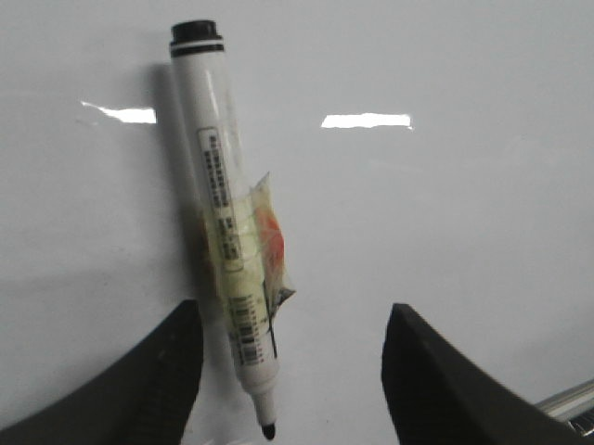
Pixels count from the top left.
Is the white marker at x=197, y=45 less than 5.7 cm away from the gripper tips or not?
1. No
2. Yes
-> 1. No
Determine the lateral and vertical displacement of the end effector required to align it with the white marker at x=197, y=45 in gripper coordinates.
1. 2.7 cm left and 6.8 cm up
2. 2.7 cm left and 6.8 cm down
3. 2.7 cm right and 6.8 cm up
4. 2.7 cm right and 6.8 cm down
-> 1. 2.7 cm left and 6.8 cm up
